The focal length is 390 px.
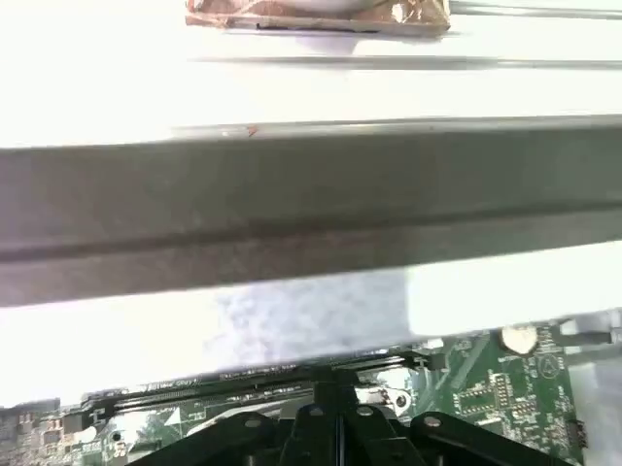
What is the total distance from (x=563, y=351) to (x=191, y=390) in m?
0.193

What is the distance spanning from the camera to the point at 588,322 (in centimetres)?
23.2

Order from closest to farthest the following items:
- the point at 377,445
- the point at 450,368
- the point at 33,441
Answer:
the point at 377,445 < the point at 33,441 < the point at 450,368

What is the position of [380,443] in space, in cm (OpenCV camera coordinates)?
(1.7, 4.8, 8.9)

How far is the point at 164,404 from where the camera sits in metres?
0.167

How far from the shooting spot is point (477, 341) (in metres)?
0.198

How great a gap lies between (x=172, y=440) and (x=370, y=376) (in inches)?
3.66

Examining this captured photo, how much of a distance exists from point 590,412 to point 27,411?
287mm

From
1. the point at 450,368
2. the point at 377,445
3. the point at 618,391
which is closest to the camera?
the point at 377,445

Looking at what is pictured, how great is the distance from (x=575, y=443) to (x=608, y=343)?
0.219 ft

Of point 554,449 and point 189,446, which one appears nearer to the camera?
point 189,446

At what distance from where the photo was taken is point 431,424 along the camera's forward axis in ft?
0.336

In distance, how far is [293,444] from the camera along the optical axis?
0.090m

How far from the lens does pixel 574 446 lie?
0.200 m

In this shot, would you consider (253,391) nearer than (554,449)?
Yes

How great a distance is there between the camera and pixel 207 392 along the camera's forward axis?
0.558 feet

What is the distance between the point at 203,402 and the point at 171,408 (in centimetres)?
1.4

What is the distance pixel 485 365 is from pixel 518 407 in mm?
28

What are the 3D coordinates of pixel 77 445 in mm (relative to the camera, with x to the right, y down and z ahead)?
(-97, 86, 159)

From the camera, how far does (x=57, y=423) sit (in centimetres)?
15.8

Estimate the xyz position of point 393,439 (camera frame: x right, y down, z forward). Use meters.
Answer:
(0.020, 0.048, 0.091)

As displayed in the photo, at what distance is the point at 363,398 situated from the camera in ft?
0.591
